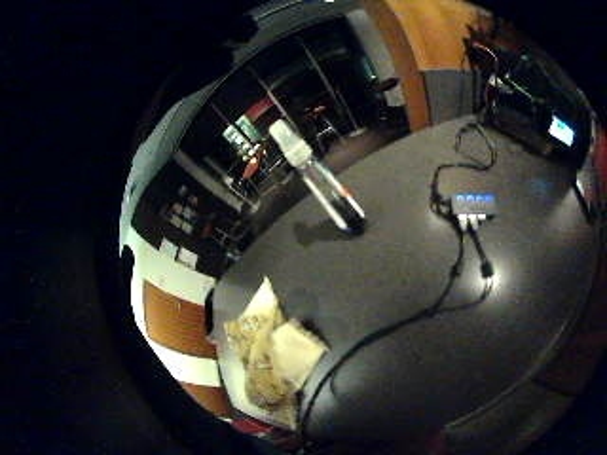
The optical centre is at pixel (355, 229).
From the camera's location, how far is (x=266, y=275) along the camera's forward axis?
39.4cm

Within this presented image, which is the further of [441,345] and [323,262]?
[323,262]

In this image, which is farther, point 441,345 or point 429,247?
point 429,247

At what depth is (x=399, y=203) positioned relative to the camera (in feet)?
1.083

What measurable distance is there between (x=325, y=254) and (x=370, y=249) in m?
0.108

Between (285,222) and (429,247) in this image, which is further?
(285,222)

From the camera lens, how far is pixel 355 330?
0.801ft

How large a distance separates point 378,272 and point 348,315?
0.334 ft

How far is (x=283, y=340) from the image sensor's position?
259mm

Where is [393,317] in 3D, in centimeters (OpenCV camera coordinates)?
(6.4, 15.0, 23.2)

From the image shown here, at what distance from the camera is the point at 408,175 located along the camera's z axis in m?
0.355

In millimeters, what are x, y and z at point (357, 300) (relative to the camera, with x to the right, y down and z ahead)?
(3, 133, 272)

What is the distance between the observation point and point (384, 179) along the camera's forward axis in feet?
1.247

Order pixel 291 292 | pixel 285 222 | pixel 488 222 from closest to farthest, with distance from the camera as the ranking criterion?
pixel 488 222 → pixel 291 292 → pixel 285 222

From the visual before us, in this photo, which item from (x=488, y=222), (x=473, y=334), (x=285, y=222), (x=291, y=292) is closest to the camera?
(x=473, y=334)

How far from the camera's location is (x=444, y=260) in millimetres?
240

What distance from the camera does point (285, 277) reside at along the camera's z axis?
0.364 m

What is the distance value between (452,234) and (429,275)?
89 mm

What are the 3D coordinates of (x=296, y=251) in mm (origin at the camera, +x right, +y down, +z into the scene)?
(-155, 57, 389)

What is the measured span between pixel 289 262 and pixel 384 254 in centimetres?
25.0

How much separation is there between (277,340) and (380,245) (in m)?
0.315

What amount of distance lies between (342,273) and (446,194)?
0.277 metres

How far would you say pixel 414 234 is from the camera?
286 millimetres
